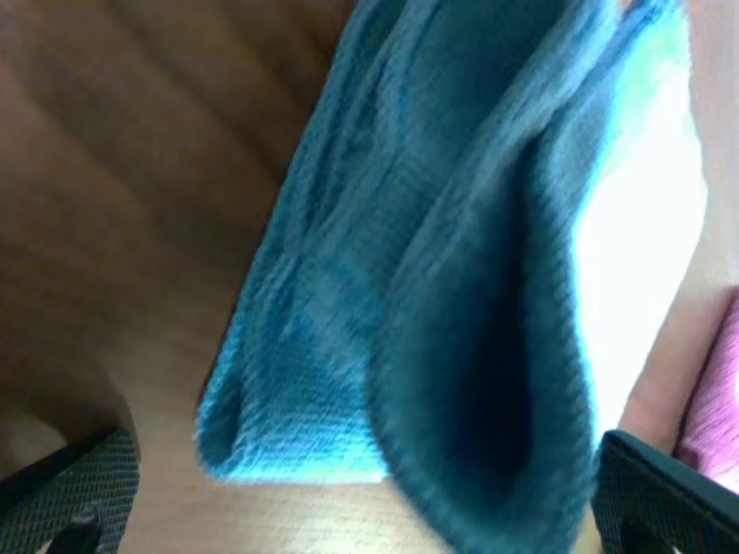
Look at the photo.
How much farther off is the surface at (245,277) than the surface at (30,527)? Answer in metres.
Something like 0.039 m.
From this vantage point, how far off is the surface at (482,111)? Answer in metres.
I'd say 0.084 m.
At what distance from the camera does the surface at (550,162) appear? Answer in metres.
It's about 0.082 m away.
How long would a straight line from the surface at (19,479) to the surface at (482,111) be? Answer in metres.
Looks like 0.090 m.
